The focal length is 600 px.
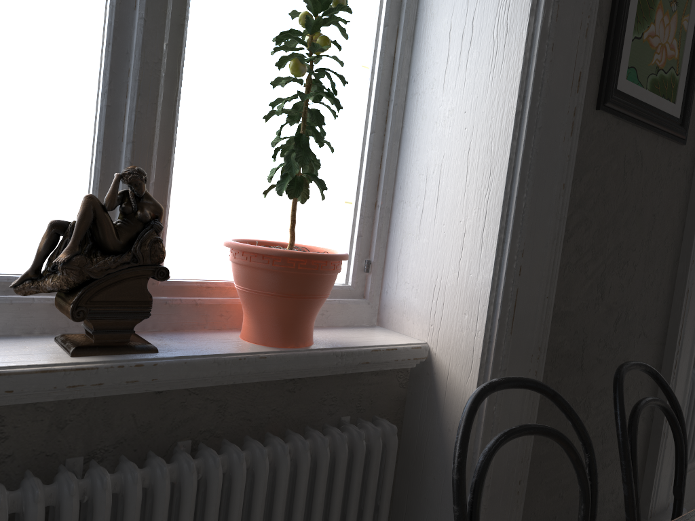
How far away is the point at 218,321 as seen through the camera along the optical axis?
1.34 metres

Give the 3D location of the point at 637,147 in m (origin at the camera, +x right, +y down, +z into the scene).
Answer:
(0.74, -0.32, 1.69)

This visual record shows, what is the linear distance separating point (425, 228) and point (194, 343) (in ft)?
2.09

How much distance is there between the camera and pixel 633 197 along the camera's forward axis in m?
1.72

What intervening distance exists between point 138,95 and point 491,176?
76 cm

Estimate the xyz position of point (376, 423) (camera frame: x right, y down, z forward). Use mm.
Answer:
(7, 385, 1420)

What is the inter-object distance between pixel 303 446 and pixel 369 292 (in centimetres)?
51

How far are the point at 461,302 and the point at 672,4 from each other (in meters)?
1.08

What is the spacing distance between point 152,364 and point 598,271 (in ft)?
3.87

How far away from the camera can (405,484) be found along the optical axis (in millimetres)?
1528

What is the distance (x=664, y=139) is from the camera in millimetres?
1789

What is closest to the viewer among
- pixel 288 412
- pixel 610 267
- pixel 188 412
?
pixel 188 412

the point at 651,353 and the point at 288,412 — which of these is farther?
the point at 651,353

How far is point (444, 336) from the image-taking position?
1452 millimetres

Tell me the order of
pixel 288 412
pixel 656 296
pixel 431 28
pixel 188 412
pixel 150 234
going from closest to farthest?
pixel 150 234 → pixel 188 412 → pixel 288 412 → pixel 431 28 → pixel 656 296

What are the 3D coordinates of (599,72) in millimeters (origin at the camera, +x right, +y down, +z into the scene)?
(572, -474, 1519)

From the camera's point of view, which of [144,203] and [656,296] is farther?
[656,296]

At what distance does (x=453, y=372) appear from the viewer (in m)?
1.42

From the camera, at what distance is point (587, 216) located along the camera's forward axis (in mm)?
1574

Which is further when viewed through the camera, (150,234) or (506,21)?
(506,21)

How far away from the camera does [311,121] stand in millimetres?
1227

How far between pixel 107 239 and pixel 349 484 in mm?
746

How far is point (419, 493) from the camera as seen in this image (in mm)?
1489
